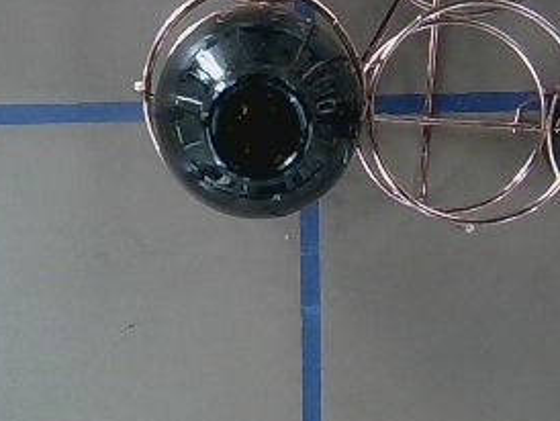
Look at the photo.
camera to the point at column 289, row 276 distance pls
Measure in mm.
Approx. 486 millimetres
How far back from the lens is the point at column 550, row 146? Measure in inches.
Approx. 16.8 inches
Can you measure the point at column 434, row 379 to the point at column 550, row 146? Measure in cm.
Approx. 14.0 centimetres
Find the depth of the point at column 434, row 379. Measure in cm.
Approx. 49.2 centimetres
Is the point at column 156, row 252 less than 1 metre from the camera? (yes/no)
Yes
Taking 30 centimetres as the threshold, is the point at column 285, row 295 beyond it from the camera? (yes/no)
Yes
